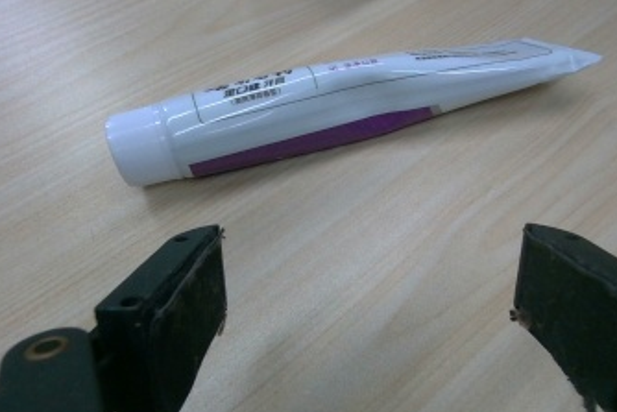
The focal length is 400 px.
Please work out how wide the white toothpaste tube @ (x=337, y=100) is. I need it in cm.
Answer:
3.1 centimeters.
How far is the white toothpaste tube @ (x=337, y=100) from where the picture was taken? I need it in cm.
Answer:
15.2 centimeters.
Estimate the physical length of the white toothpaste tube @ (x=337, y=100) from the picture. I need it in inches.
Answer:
7.4 inches.
